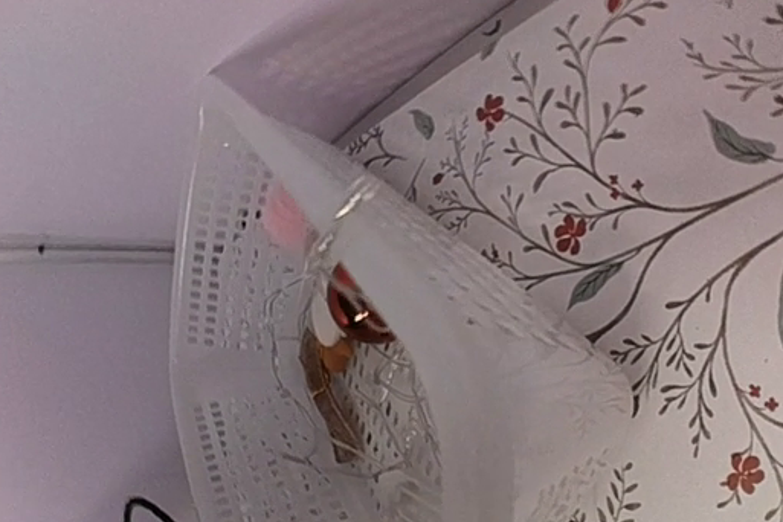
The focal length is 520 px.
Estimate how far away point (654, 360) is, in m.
0.160
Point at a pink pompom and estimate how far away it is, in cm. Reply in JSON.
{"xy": [289, 231], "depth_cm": 33.1}
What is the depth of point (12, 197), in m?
0.443
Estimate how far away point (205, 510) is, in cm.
30.6
